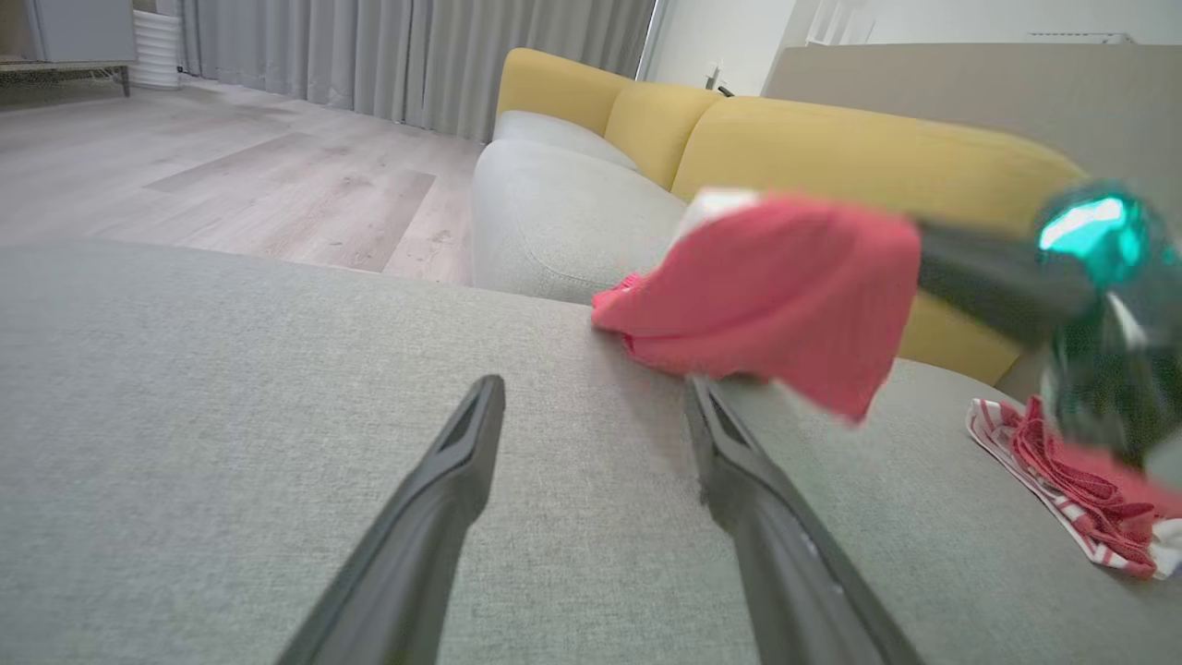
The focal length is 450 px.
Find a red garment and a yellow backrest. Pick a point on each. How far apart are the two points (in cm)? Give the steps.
Red garment: at (773, 301), depth ≈ 19.1 cm
Yellow backrest: at (954, 174), depth ≈ 66.1 cm
Difference in the image plane ≈ 53.4 cm
Depth difference = 66.1 - 19.1 = 47.0 cm
Straight-line distance = √(difference in the image plane² + depth difference²) = √(53.4² + 47.0²) = 71.1 cm
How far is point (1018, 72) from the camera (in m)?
0.853
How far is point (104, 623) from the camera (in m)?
0.124
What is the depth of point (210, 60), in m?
2.755
